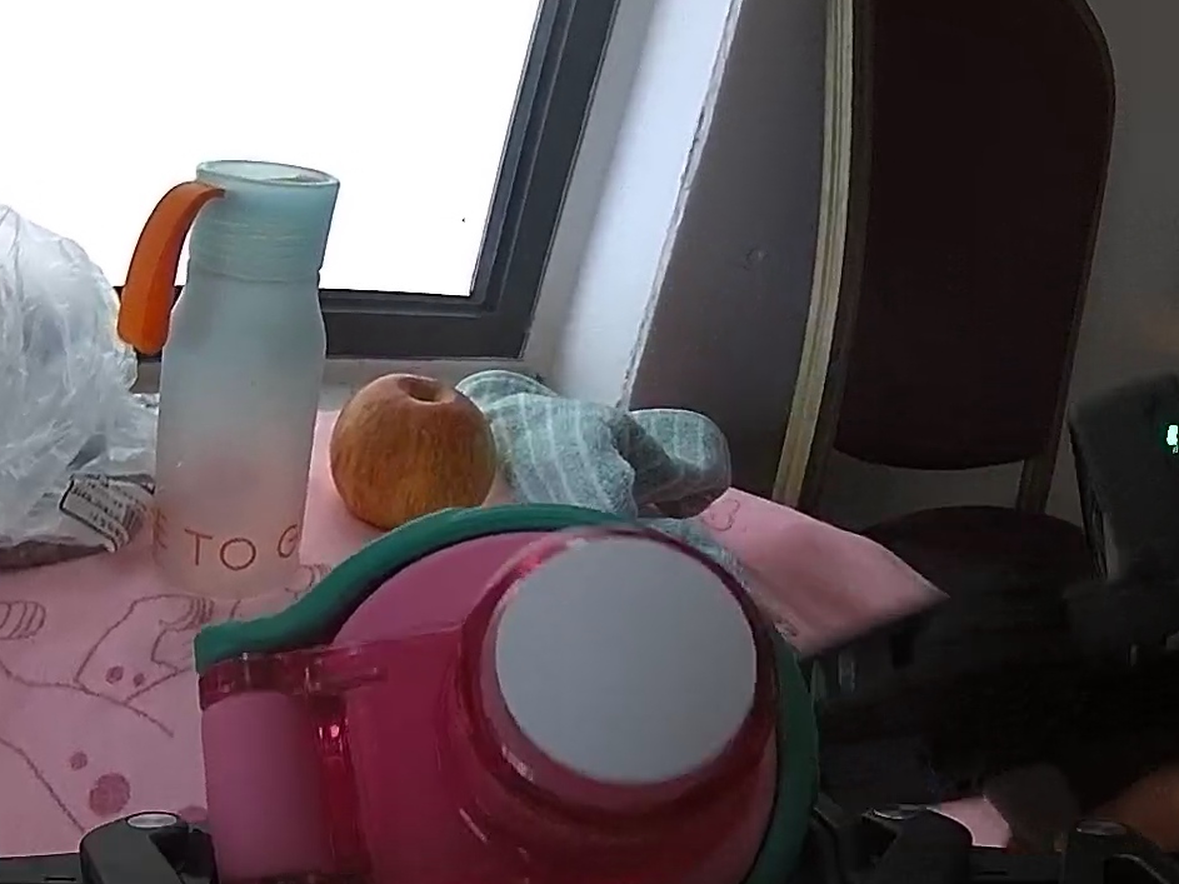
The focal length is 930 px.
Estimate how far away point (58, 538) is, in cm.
32.8
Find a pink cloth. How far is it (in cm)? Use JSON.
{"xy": [31, 708], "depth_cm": 27.4}
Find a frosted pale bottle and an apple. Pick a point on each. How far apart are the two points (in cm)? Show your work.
Frosted pale bottle: pixel (240, 346), depth ≈ 31.5 cm
Apple: pixel (413, 448), depth ≈ 41.9 cm
Gap across the image ≈ 5.6 cm
Depth gap = 41.9 - 31.5 = 10.4 cm
Straight-line distance = √(gap across the image² + depth gap²) = √(5.6² + 10.4²) = 11.8 cm
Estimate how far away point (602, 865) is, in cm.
9.5
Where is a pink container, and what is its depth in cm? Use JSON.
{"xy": [524, 764], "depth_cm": 9.1}
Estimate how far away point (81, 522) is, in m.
0.331
